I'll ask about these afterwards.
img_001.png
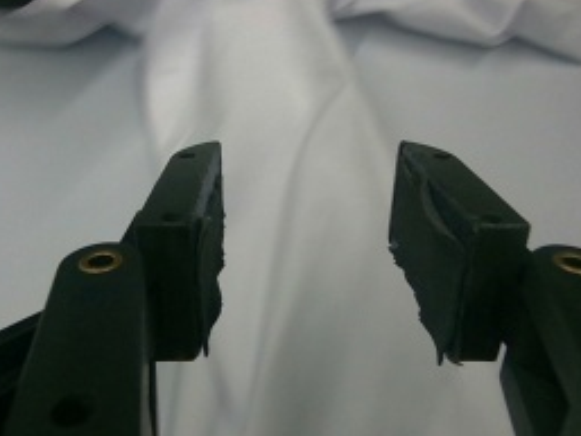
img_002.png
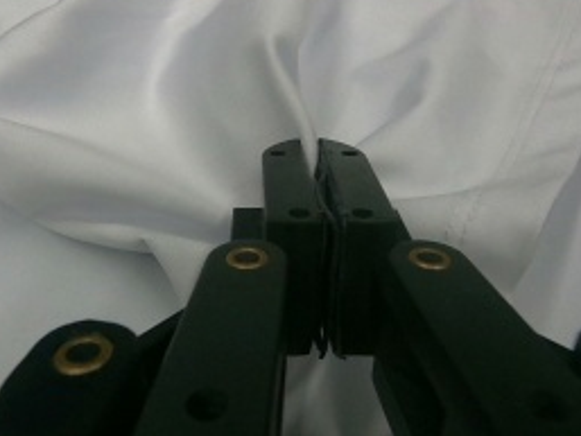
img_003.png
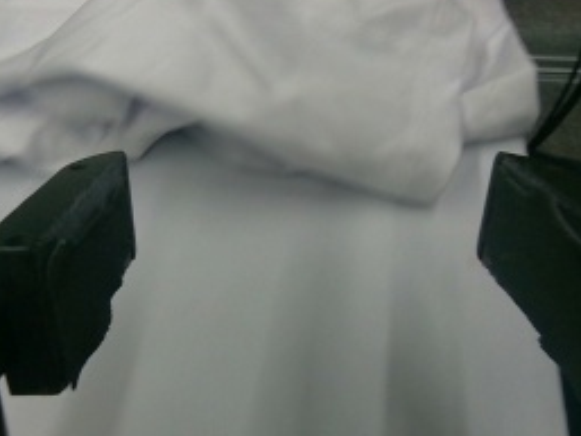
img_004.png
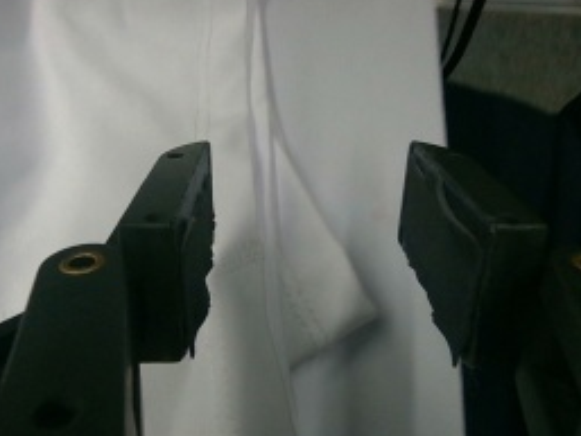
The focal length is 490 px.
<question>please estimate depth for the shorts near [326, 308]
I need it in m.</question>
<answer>0.120m</answer>
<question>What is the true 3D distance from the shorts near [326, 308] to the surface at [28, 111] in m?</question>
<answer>0.109m</answer>
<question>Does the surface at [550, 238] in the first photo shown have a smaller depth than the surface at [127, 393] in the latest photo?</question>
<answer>No</answer>
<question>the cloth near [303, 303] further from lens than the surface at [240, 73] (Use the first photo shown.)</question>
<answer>No</answer>
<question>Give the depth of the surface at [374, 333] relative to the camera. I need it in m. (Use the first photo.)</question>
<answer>0.165m</answer>
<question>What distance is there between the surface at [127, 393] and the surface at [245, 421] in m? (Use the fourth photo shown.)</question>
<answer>0.062m</answer>
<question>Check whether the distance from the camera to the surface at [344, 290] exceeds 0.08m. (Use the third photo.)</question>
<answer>Yes</answer>
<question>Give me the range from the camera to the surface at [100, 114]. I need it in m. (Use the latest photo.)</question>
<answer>0.140m</answer>
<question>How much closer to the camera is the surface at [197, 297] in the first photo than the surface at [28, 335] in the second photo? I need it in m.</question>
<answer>0.022m</answer>
